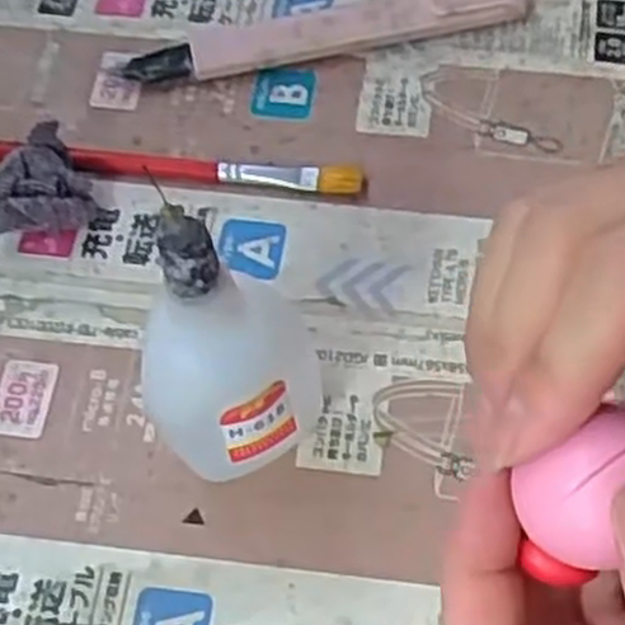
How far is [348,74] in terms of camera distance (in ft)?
1.107

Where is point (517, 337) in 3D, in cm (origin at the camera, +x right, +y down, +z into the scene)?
(3.6, 0.4, 17.5)

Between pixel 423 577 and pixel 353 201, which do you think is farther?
pixel 353 201

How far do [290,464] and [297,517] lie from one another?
1.5 cm

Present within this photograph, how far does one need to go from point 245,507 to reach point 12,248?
0.375 feet

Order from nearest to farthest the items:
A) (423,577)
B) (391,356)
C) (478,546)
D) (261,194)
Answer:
(478,546) → (423,577) → (391,356) → (261,194)

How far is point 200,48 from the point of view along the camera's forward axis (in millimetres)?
341

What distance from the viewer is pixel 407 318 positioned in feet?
0.964

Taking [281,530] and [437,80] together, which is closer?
[281,530]

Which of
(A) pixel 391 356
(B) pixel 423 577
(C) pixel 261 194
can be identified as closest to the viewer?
(B) pixel 423 577

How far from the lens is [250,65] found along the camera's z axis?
1.110 ft

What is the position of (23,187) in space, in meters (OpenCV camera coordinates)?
(-0.087, -0.038, 0.312)

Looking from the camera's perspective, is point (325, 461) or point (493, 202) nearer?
point (325, 461)

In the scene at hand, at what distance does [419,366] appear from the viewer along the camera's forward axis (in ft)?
0.939

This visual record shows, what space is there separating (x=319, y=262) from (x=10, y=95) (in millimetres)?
125

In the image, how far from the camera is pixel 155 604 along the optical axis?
26.0 centimetres

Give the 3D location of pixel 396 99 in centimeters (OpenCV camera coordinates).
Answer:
(2.8, -6.9, 33.1)

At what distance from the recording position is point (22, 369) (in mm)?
297

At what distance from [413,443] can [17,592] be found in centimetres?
11.3

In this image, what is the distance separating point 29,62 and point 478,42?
15.2 centimetres

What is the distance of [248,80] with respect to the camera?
340 millimetres

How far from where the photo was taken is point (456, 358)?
0.938ft

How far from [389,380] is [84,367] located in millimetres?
89
